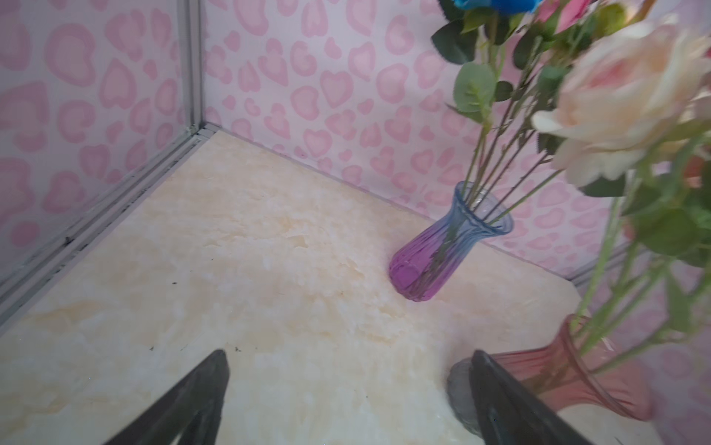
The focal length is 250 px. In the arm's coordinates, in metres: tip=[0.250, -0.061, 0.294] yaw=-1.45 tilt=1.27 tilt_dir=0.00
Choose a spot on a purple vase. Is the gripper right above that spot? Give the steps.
Purple vase: at (442, 254)
Going straight down, the gripper lands: below the image
Error right in the image ≈ 0.249 m
Error up in the image ≈ 0.237 m
Image right, in the arm's axes = (cos(yaw), sin(yaw)) = (cos(-1.45), sin(-1.45)) = (0.121, -0.993)
Image up, in the arm's axes = (-sin(yaw), cos(yaw)) = (0.993, 0.121)
Move = error right × image right + error up × image up = 0.249 × (0.121, -0.993) + 0.237 × (0.993, 0.121) = (0.265, -0.219) m
Goal = tip + move = (0.250, -0.061) + (0.265, -0.219) = (0.515, -0.280) m
Length of the move = √(0.265² + (-0.219)²) = 0.344 m
Lined up (within 0.02 m)? 0.344 ≥ 0.02, so no
